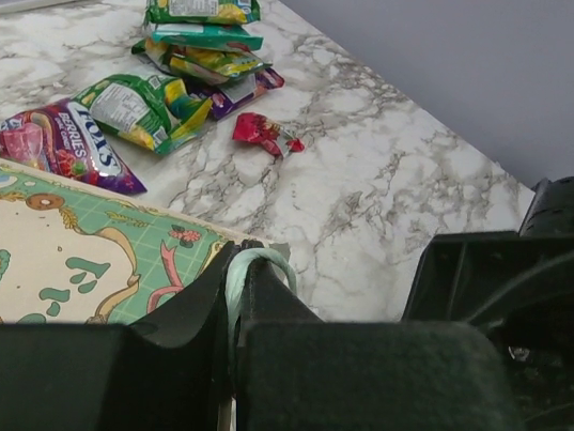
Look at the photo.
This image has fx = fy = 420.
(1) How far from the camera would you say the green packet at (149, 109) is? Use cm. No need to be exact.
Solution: 47 centimeters
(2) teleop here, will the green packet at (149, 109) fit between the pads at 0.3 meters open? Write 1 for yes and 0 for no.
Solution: 1
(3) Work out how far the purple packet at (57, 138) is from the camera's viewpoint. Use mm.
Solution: 395 millimeters
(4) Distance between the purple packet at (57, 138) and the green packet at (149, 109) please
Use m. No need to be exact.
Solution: 0.11 meters
